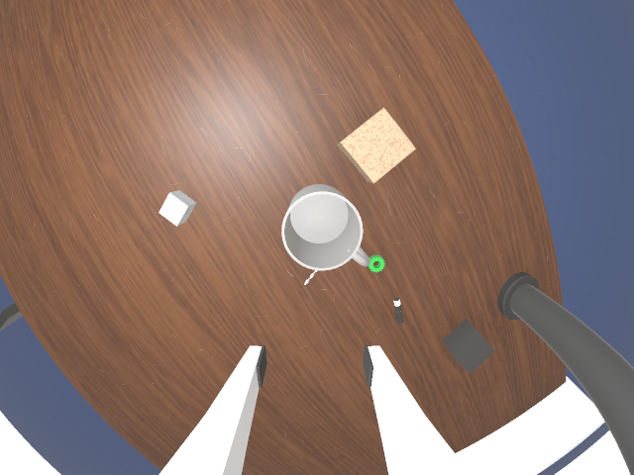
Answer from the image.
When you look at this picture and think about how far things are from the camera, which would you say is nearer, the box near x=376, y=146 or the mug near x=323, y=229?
box
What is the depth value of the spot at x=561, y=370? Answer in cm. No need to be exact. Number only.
54
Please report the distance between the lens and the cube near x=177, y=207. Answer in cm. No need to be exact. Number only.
39
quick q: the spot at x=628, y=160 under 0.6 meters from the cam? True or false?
False.
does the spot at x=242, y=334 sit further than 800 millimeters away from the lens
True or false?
False.
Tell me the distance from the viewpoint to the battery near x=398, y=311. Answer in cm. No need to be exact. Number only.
46
